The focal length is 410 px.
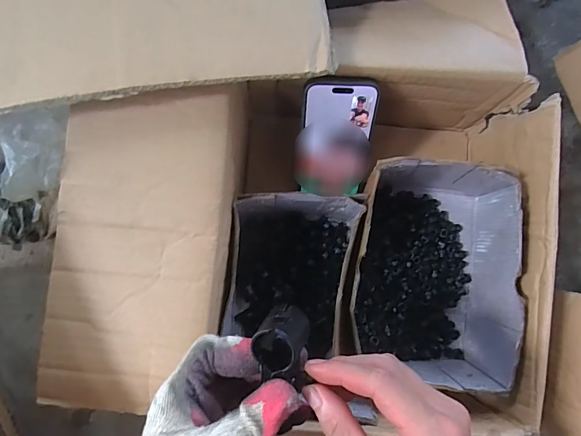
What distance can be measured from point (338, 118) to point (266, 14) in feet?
0.374

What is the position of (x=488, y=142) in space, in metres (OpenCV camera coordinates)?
(0.227, -0.087, 0.459)

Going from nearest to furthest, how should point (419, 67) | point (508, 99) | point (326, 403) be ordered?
point (326, 403), point (419, 67), point (508, 99)

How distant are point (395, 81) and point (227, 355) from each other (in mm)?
281

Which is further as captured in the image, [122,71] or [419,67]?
[419,67]

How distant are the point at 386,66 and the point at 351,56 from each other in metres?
0.032

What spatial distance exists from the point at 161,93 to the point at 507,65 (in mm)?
311

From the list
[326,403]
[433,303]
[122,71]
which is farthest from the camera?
[433,303]

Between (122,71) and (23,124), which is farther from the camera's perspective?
(23,124)

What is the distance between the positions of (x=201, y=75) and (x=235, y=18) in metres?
0.060

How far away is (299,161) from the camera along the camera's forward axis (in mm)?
437

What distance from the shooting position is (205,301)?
336 mm

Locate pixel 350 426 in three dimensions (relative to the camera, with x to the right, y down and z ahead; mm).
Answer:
(36, 126, 245)

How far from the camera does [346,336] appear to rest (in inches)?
14.81

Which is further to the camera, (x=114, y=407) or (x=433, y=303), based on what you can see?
(x=433, y=303)

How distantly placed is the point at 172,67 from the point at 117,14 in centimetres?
6.8

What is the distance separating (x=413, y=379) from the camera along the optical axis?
0.248 m

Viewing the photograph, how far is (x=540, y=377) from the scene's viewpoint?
1.156 feet

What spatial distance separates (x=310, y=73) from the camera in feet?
1.083

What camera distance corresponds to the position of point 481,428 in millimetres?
348

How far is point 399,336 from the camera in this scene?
1.437ft

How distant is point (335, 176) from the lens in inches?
17.62

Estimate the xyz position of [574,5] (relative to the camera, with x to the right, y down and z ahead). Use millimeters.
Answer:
(375, -281, 526)
